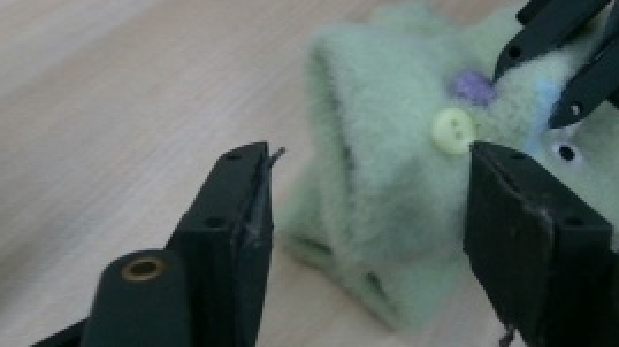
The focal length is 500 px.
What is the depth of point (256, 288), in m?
0.086
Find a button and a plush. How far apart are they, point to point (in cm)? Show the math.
Button: pixel (454, 127), depth ≈ 11.6 cm
Plush: pixel (408, 102), depth ≈ 11.5 cm
Gap in the image plane ≈ 1.2 cm
Depth gap = 11.6 − 11.5 = 0.1 cm
Total distance = √(gap in the image plane² + depth gap²) = √(1.2² + 0.1²) = 1.2 cm
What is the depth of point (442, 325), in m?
0.156
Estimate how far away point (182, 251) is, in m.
0.072
